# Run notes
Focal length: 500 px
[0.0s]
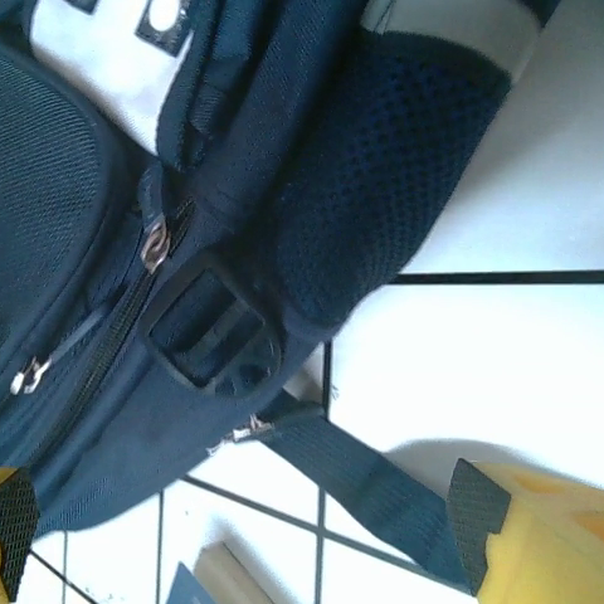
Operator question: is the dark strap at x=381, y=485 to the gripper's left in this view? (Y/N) N
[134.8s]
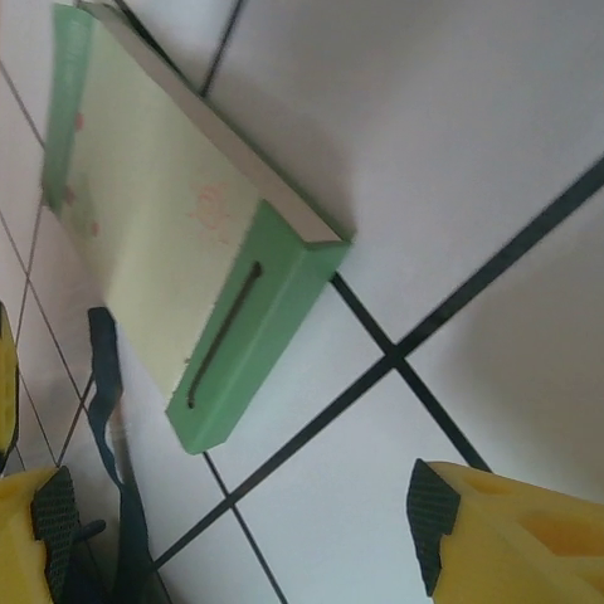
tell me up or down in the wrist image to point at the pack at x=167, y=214 Up
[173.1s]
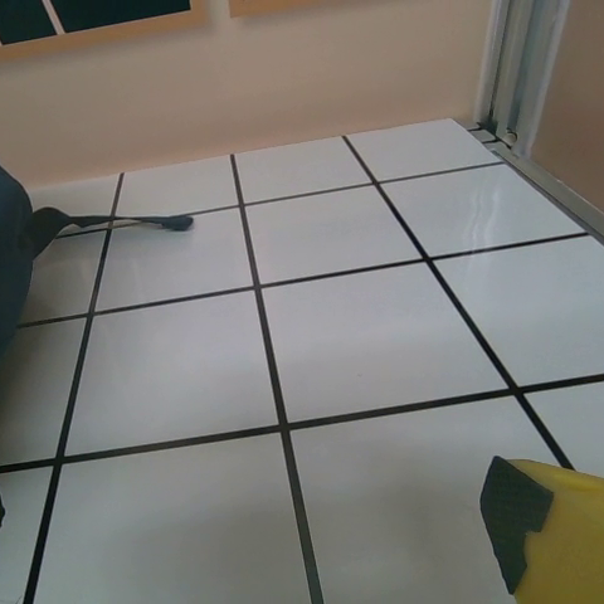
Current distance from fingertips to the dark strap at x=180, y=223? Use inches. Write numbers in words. Eleven inches
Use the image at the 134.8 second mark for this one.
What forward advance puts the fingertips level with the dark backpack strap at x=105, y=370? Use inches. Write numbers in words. Five inches
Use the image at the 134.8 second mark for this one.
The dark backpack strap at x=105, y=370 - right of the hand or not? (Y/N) N
